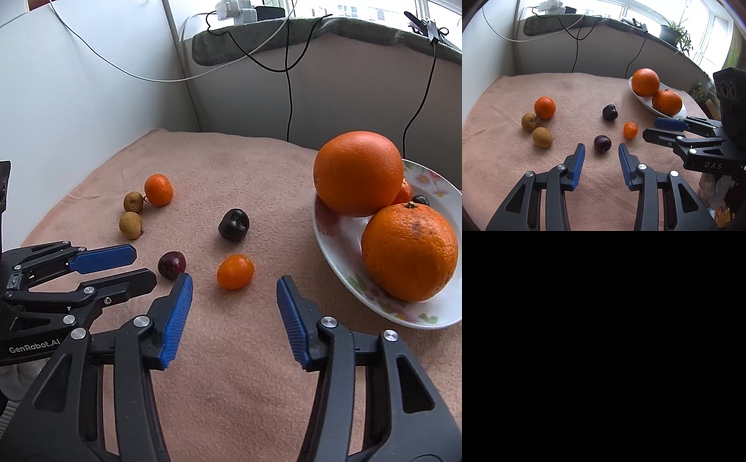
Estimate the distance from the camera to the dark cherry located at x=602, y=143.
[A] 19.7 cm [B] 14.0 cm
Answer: [B]
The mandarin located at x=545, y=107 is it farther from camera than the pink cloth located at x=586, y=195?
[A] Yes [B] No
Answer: [A]
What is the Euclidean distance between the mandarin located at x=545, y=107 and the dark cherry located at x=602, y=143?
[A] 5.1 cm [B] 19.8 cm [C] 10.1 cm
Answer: [C]
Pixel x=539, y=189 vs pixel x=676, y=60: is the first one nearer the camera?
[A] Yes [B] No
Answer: [A]
